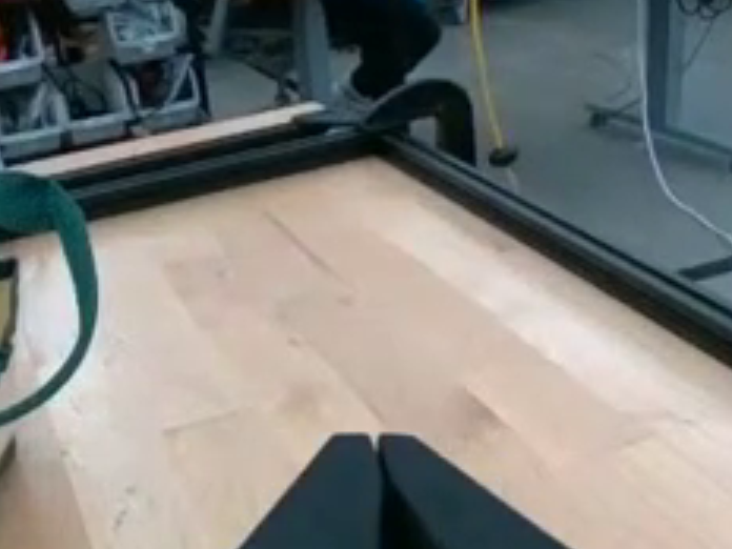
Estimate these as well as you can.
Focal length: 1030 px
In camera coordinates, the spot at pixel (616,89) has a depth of 13.0 ft.
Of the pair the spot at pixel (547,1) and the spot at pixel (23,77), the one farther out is the spot at pixel (547,1).
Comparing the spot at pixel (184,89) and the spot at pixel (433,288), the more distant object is the spot at pixel (184,89).
